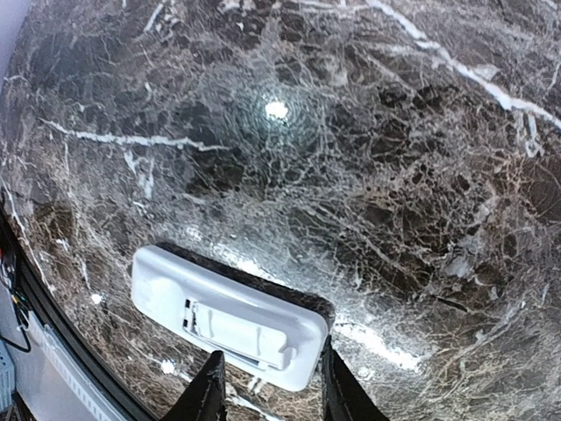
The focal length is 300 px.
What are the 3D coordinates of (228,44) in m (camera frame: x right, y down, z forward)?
(-0.027, -0.102, 0.164)

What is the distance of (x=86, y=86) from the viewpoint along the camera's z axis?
22.7 centimetres

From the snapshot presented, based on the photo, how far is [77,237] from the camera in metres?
0.24

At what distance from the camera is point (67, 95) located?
0.796 ft

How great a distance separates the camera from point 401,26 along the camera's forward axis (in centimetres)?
12.4

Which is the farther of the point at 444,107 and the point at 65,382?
the point at 65,382

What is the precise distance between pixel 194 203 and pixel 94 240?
12.1cm

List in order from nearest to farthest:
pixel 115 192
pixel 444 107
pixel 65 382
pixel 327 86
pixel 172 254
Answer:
pixel 444 107, pixel 327 86, pixel 172 254, pixel 115 192, pixel 65 382

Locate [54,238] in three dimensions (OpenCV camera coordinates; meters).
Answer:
(-0.233, 0.029, 0.264)

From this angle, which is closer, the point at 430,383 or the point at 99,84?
the point at 430,383

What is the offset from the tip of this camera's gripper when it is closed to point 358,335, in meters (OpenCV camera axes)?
(0.045, 0.013, 0.051)

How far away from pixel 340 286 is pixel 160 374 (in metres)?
0.17

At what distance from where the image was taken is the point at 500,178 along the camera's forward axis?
0.11 m

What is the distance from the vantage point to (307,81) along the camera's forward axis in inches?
5.77

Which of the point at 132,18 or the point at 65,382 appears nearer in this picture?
the point at 132,18

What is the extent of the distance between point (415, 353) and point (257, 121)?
0.495ft

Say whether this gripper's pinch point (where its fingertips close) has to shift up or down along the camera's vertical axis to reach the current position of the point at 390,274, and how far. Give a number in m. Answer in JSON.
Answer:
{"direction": "up", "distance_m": 0.021}

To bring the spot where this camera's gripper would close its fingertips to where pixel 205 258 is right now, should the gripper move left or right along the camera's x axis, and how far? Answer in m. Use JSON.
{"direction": "left", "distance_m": 0.041}

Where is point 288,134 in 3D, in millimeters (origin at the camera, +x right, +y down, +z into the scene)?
(9, -40, 153)

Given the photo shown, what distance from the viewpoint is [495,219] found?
0.374 ft

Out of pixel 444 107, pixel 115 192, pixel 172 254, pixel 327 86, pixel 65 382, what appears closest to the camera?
pixel 444 107

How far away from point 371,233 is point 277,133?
0.07 metres

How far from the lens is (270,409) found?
0.17 metres

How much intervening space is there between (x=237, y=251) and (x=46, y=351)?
1.231 feet

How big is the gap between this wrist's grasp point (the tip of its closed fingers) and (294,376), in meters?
0.06

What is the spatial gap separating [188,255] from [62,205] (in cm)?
17.4

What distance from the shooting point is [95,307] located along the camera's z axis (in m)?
0.24
